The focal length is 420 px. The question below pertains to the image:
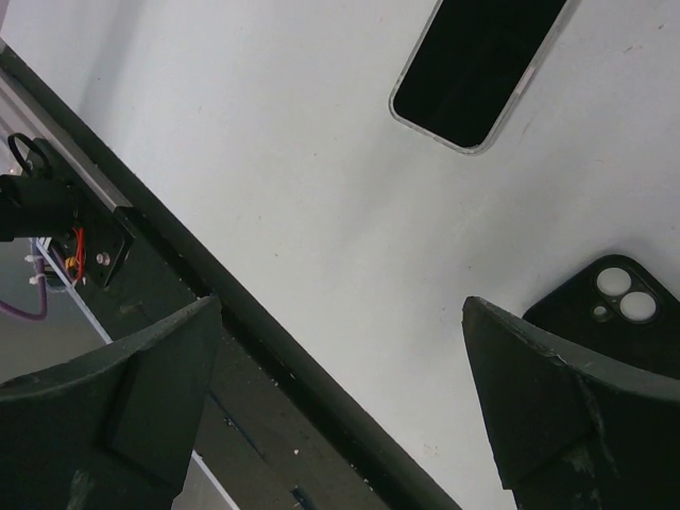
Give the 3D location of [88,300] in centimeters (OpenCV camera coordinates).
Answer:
(-28.2, 4.7, 45.3)

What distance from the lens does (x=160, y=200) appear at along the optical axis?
1.324 ft

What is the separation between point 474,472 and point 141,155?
40.5 centimetres

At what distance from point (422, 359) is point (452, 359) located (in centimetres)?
2.1

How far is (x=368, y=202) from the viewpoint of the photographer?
0.30 m

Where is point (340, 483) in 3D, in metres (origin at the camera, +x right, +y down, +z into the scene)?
(-0.003, 0.176, 0.321)

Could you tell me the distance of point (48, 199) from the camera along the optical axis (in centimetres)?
41.4

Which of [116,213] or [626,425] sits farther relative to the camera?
[116,213]

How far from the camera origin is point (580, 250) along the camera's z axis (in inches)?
9.49

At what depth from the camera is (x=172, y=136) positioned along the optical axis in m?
0.39

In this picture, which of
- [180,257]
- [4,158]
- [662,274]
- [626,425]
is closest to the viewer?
[626,425]

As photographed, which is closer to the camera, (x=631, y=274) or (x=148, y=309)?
(x=631, y=274)

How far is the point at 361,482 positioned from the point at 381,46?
1.054ft

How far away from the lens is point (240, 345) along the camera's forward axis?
14.24 inches

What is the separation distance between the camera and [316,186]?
1.054ft

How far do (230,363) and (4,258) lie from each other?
0.40 metres

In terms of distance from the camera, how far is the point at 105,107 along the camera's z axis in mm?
437
